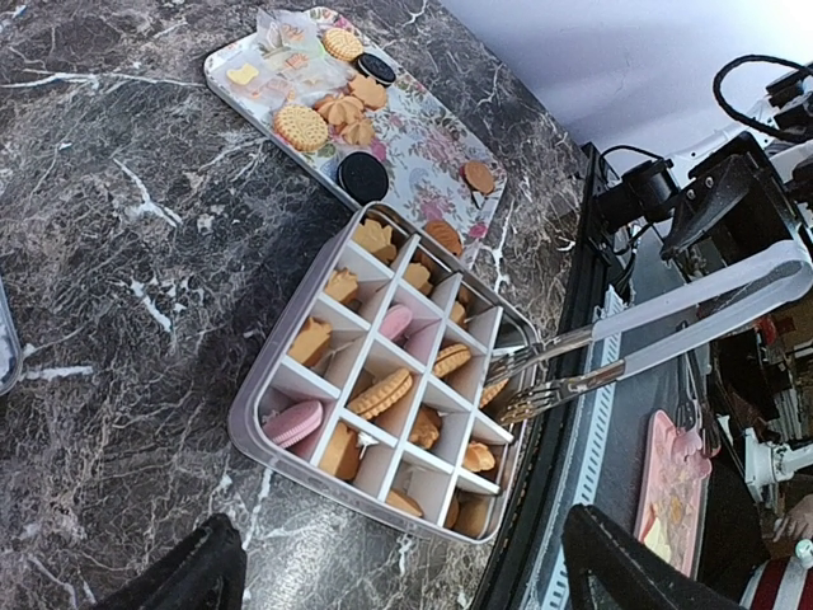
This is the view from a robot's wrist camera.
Query: What is the forward (approach-axis) distance from the jaw tips to the orange cookie at pixel (365, 88)?
Result: To be level with the orange cookie at pixel (365, 88), the gripper must still advance 37.7 centimetres.
Query: What is the forward (approach-axis) distance from the jaw tips to the flower-patterned tray at pixel (422, 142)?
Result: To be level with the flower-patterned tray at pixel (422, 142), the gripper must still advance 40.2 centimetres.
Query: What is the forward (approach-axis) distance from the jaw tips to the grey divided box at pixel (430, 475)?
Result: To be level with the grey divided box at pixel (430, 475), the gripper must still advance 14.3 centimetres.
Query: What is the forward (approach-axis) distance from the jaw tips to the brown cookie at pixel (455, 355)?
Result: To be level with the brown cookie at pixel (455, 355), the gripper must still advance 19.7 centimetres.
Query: The gripper must shift which way to line up with the flower-patterned tray at pixel (422, 142), left or right?
Result: To center on the flower-patterned tray at pixel (422, 142), the arm must translate right.
Query: To grab the orange cookie at pixel (365, 88), do I steer left or right?
Result: With respect to the fingers, the orange cookie at pixel (365, 88) is located on the left.
Query: left or right of the gripper, the brown cookie at pixel (455, 355)?
Result: Measured against the claw, the brown cookie at pixel (455, 355) lies right.
Query: Report the flower-patterned tray at pixel (422, 142)'s offset above or below the gripper's aim line in the gripper's frame.
Result: Seen from the wrist camera, the flower-patterned tray at pixel (422, 142) sits off the gripper axis vertically, at 6.7 centimetres up.
